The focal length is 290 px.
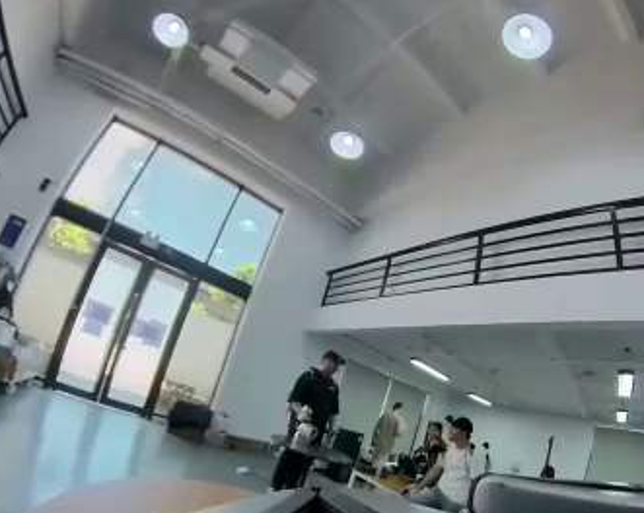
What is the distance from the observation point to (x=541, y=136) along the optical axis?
11.028 feet

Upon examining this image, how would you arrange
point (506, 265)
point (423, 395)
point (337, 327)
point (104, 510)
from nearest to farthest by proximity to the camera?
point (104, 510) < point (506, 265) < point (337, 327) < point (423, 395)

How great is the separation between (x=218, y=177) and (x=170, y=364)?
3.298 m

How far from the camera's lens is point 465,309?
292.3 cm

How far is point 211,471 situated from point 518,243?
4.274 meters

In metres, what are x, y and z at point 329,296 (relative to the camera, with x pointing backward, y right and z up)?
(-5.389, 0.143, -0.718)

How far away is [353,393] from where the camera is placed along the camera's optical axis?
18.034ft

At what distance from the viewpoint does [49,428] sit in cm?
186.8

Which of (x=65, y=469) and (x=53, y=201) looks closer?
(x=65, y=469)

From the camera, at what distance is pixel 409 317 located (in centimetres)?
346.8

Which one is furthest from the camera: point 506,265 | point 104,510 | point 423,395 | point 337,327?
point 423,395

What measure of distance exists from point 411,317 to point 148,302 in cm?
378.0

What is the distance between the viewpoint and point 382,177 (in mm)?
5765

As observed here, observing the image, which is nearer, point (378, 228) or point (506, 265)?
point (506, 265)

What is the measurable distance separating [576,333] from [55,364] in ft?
21.311

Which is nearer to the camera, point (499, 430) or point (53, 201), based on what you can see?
point (53, 201)

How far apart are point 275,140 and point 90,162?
3.092 m

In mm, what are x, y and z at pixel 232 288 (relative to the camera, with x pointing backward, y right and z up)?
(-4818, -1494, -495)

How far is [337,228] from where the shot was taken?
240.73 inches

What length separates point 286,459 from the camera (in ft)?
7.813

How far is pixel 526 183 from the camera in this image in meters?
3.274

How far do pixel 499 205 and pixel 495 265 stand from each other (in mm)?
838

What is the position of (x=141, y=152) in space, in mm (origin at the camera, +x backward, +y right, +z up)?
(-4535, -2896, 1862)
